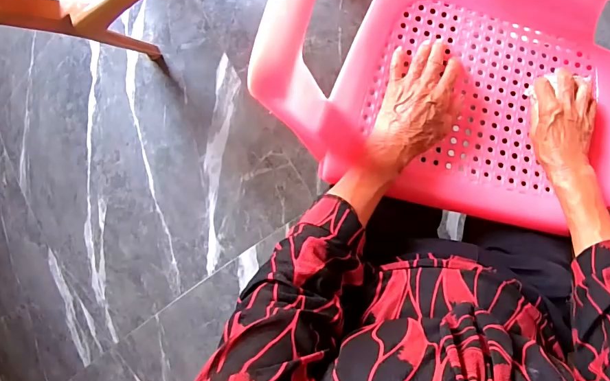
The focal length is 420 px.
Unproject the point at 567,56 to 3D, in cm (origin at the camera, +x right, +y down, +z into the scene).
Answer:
(33.6, -18.7, 46.2)

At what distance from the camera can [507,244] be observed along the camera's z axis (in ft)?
1.600

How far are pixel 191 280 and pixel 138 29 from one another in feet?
2.073

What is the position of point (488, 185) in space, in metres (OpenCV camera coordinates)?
(0.217, -0.007, 0.470)

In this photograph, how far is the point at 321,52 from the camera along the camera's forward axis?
853 millimetres

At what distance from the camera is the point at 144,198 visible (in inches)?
40.38

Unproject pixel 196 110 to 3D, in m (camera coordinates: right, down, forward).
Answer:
(-0.259, -0.180, 0.953)

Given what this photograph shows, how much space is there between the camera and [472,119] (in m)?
0.487

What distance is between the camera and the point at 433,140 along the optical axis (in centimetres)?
46.1

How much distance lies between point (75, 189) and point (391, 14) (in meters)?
1.014

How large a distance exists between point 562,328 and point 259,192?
26.99 inches

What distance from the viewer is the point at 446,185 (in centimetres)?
47.9

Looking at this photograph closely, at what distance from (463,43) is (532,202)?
0.224 meters

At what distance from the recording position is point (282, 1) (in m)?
0.316

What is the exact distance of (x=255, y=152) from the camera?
92.5 cm

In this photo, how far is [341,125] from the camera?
0.487 meters

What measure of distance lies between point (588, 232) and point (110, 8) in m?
0.791
